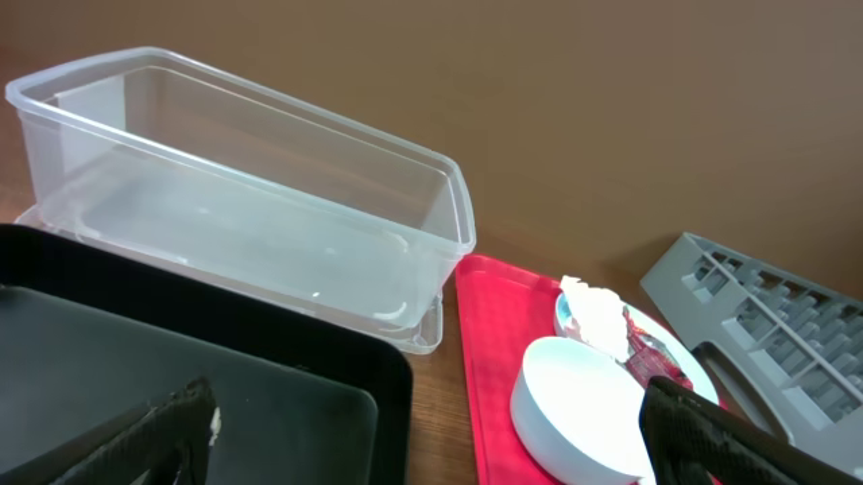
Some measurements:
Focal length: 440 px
Please indicate whether the robot's gripper is to the left or right of the black tray near [103, 315] in the image.
Answer: right
What horizontal direction, left or right, takes the red tray near [507, 297] to the black tray near [103, 315] in this picture?
Answer: left
depth check: moving the red tray near [507, 297] to the black tray near [103, 315], does it go closer to the camera or farther from it?
Answer: closer
